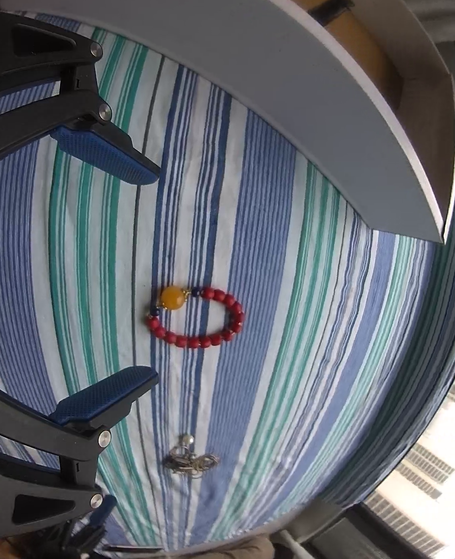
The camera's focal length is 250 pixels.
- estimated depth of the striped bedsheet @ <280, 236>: 195 mm
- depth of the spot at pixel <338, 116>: 117 mm
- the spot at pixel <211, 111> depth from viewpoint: 144 mm
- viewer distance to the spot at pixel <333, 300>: 245 mm
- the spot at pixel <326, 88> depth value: 98 mm
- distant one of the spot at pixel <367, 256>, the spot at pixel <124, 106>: The spot at pixel <367, 256>
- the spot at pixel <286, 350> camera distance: 236 mm
